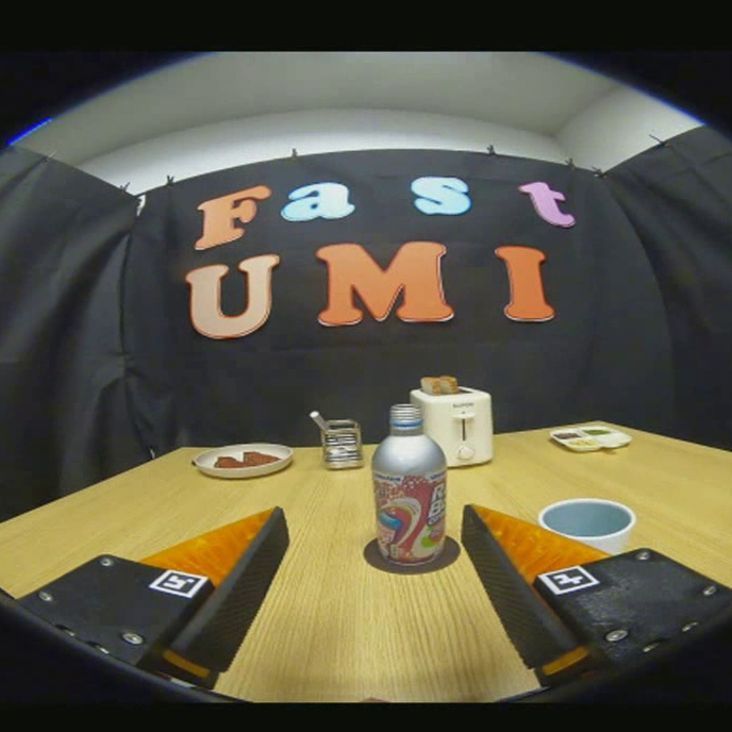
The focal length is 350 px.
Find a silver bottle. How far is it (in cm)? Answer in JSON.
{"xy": [408, 486], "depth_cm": 27.5}
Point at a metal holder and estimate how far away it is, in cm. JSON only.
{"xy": [340, 442], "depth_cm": 63.2}
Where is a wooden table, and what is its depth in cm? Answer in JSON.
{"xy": [333, 621], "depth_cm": 21.0}
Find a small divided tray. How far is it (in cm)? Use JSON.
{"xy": [591, 437], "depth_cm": 58.3}
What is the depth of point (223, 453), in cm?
71.7
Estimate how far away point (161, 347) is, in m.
0.984
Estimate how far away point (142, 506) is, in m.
0.440
